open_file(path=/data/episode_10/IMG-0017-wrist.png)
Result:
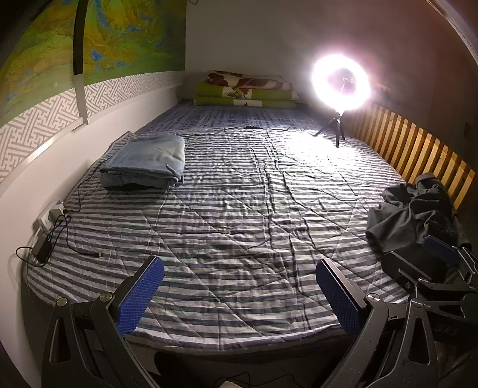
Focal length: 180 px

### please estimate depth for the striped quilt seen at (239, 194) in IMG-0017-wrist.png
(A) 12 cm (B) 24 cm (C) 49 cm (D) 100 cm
C

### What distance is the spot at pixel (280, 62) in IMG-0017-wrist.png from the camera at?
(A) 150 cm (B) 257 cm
A

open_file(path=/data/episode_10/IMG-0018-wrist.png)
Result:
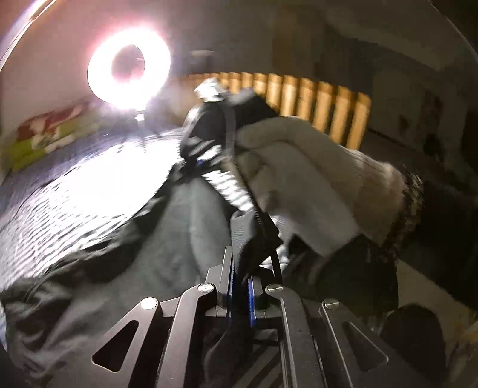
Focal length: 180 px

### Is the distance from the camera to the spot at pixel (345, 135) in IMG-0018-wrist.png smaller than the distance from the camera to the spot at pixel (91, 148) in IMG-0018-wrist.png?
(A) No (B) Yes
B

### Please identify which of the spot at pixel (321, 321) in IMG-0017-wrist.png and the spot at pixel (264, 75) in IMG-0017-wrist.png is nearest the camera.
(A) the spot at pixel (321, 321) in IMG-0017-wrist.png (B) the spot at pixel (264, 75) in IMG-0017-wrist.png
A

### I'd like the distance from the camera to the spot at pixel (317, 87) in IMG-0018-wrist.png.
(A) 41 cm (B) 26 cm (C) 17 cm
A

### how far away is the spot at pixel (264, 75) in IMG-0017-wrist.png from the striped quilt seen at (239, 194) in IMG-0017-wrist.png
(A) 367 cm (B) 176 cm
B

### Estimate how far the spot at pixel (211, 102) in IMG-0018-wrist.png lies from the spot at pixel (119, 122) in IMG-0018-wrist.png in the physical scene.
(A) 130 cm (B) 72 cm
A

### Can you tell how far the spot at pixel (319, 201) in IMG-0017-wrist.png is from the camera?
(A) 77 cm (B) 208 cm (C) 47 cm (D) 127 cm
C

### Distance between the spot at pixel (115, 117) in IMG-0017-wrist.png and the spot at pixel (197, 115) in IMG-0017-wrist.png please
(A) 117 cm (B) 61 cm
B

